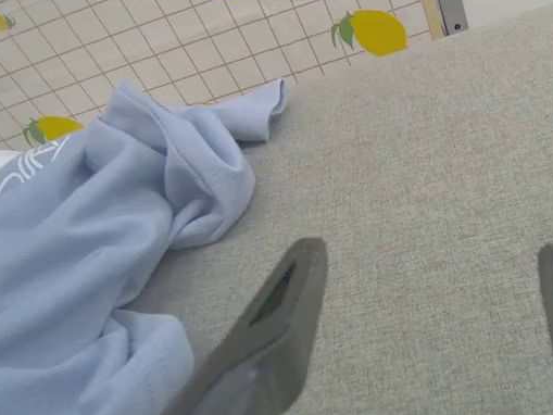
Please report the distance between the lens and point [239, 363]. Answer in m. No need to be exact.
0.08 m
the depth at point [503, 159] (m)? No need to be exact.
0.23 m
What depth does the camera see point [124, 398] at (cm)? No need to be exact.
18 cm
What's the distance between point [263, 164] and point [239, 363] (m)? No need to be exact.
0.24 m
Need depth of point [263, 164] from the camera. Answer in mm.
317 mm
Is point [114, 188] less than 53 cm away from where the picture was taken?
Yes
